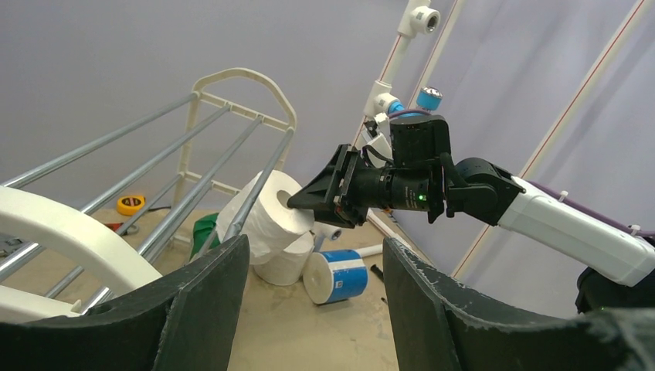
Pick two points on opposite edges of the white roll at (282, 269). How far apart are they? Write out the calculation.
Actual span ≈ 12.4 cm
Opposite edges: (265, 280), (312, 250)
Apparent span = √((312 − 265)² + (280 − 250)²) = 56 px
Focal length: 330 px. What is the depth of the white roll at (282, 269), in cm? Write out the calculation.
Distance from the camera = focal length × actual span ÷ apparent span = 330 × 12.4 ÷ 56 = 73.1 cm
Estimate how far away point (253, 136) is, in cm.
85.5
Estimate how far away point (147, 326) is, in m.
0.066
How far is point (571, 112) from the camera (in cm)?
79.2
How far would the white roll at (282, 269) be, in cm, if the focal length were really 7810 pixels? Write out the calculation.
Distance from the camera = focal length × actual span ÷ apparent span = 7810 × 12.4 ÷ 56 = 1729.4 cm
